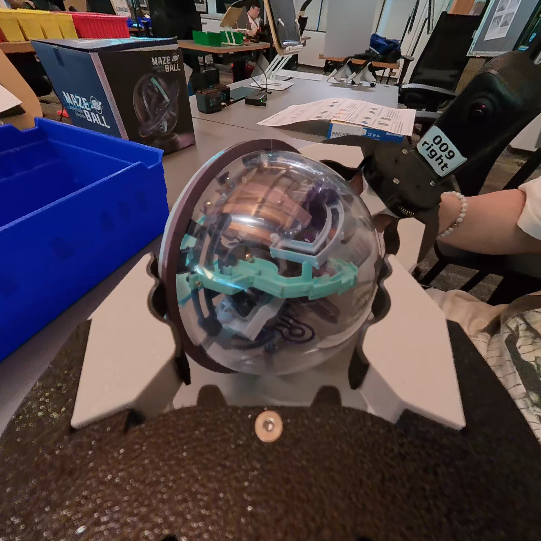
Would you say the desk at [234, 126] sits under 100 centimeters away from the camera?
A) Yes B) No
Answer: A)
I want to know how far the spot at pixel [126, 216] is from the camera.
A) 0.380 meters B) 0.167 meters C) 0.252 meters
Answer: C)
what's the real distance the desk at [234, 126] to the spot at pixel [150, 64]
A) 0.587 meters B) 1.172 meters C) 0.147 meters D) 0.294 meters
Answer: D)
